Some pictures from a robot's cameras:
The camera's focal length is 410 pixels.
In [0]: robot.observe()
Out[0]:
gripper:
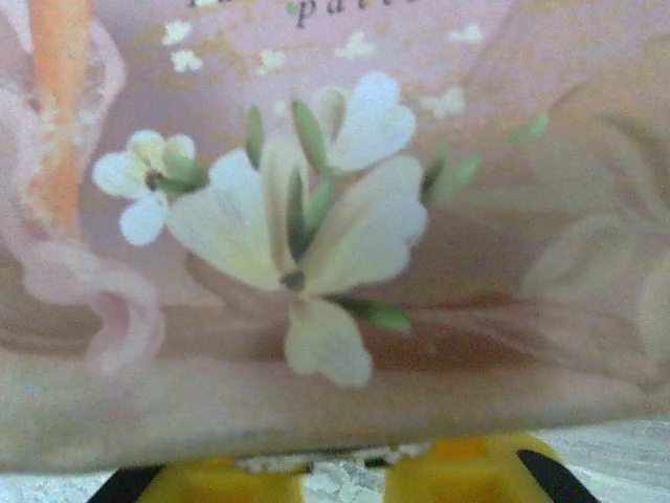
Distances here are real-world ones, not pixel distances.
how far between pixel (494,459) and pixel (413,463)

1.2 cm

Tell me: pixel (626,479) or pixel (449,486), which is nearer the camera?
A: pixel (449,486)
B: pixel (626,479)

A

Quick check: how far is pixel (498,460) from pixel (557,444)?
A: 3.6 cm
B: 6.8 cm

B

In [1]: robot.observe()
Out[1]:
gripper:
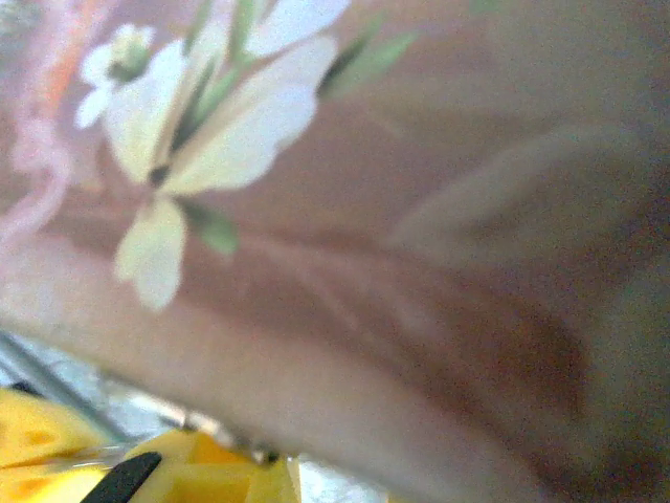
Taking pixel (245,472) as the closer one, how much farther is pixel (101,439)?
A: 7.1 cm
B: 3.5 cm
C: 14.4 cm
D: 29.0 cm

A

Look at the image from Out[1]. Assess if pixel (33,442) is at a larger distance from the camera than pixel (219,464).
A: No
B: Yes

B

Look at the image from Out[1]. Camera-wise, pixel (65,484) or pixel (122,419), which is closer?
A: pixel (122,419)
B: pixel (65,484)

B

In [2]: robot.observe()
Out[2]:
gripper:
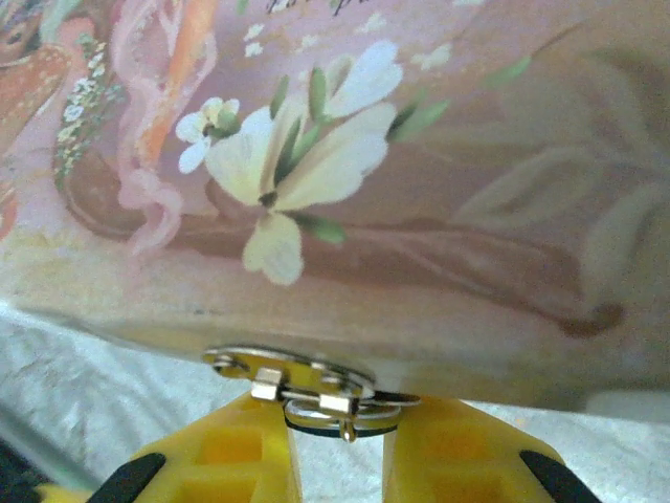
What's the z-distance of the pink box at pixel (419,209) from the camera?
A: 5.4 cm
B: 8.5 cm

A

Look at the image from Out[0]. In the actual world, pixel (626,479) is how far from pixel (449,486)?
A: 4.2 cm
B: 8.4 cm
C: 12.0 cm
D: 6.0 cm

B

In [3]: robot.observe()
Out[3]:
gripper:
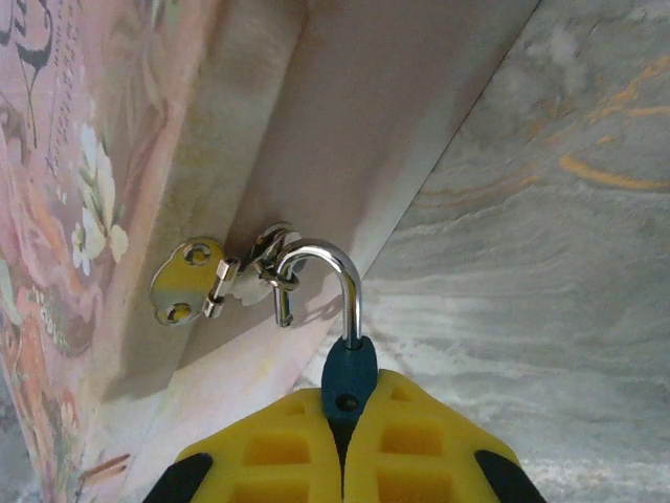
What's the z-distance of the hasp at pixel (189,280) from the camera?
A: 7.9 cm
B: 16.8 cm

A

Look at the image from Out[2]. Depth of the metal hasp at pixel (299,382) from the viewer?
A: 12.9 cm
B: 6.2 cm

B

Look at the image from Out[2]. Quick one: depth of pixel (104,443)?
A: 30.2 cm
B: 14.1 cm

A

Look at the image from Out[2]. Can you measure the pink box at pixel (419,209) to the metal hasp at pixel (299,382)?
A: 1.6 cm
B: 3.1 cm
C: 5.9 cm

B

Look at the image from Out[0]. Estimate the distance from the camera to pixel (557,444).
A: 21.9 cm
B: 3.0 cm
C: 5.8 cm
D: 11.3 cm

D

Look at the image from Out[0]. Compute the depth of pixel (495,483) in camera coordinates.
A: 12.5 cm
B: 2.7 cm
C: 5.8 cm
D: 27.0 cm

C

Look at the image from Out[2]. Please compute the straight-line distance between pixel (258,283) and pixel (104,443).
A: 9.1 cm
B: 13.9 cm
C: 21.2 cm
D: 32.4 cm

D

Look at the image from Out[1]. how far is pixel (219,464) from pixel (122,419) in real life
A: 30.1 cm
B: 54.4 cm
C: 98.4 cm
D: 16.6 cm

A

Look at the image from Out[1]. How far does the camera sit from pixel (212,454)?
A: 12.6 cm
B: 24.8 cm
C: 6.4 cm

C

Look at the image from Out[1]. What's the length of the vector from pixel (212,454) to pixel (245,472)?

0.7 cm

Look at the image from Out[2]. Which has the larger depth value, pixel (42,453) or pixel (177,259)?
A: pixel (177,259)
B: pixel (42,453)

B

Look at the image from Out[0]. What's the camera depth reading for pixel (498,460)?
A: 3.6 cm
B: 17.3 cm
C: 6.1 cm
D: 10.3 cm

C

